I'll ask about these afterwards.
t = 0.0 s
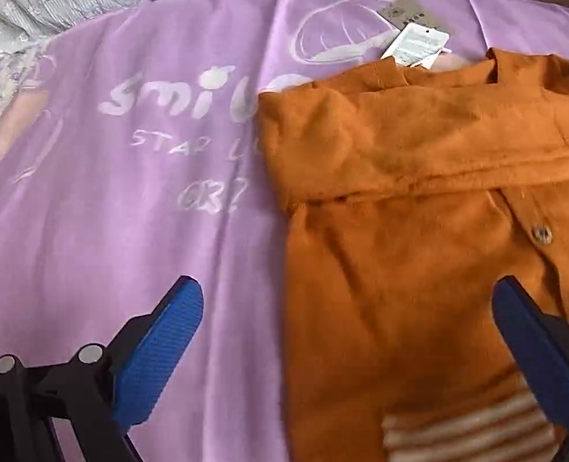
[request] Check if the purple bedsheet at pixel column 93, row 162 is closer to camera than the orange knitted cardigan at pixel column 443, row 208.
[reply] no
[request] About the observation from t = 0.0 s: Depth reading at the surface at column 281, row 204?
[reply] 9 inches
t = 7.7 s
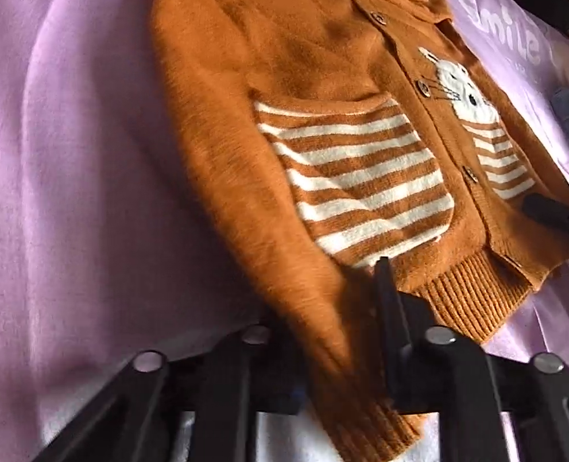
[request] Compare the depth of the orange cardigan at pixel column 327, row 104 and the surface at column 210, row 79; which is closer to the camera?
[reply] the surface at column 210, row 79
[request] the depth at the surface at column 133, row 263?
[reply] 4 inches
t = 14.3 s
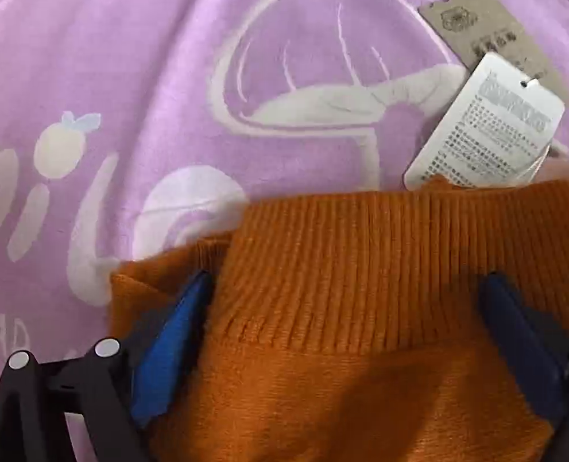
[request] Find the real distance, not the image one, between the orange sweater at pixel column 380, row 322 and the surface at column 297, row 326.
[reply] 1 inch
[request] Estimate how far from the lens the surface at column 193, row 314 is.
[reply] 4 inches
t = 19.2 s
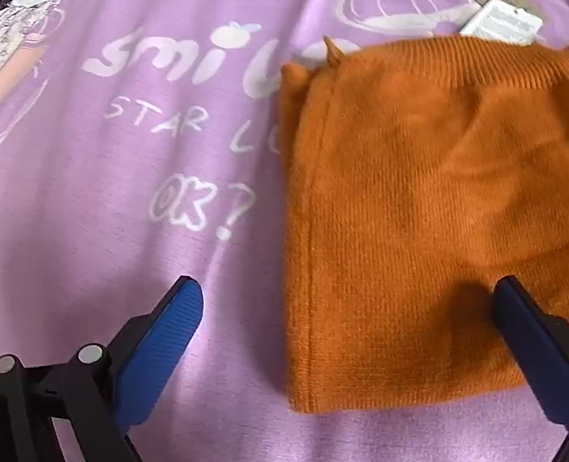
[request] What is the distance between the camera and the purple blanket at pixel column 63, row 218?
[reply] 7 inches
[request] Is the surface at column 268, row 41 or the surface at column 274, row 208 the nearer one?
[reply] the surface at column 274, row 208
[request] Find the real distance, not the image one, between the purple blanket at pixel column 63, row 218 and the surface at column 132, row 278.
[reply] 3 inches
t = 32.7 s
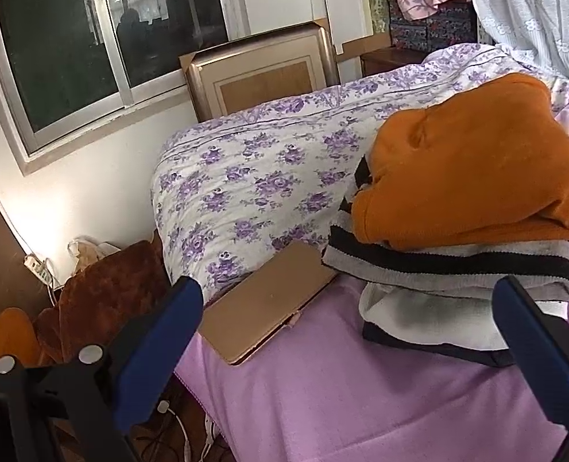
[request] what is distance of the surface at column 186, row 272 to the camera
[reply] 19 inches
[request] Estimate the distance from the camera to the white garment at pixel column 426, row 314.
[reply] 10 inches
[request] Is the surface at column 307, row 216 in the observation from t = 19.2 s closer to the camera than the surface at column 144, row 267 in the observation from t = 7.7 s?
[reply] no
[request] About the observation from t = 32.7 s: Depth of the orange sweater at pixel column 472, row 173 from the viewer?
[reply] 7 inches
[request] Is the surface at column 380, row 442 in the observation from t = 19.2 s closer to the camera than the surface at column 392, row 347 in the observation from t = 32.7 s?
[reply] yes
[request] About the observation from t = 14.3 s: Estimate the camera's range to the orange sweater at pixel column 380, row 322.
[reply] 4 inches
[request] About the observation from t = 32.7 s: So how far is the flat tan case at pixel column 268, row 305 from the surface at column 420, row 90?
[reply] 26 inches
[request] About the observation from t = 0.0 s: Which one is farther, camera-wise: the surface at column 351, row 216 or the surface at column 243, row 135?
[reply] the surface at column 243, row 135
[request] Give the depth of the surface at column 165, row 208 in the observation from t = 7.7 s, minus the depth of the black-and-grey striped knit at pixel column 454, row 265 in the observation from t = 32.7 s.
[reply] -4 inches
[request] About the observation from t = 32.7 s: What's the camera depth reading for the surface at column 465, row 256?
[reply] 8 inches
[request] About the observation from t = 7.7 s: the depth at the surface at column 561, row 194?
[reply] 9 inches
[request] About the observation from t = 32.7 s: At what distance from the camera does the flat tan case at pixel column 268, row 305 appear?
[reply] 15 inches
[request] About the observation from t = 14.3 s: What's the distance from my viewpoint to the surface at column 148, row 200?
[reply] 5 inches
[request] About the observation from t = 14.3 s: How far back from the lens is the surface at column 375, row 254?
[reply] 4 inches
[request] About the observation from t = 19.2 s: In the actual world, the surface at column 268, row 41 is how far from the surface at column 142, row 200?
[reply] 6 inches
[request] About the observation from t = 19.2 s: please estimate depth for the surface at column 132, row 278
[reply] 6 inches
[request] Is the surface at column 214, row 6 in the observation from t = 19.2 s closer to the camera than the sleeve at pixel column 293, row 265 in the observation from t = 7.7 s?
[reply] no
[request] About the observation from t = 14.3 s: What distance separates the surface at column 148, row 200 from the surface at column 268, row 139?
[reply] 2 inches
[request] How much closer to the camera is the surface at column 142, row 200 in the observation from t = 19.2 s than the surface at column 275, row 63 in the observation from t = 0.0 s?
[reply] 6 inches
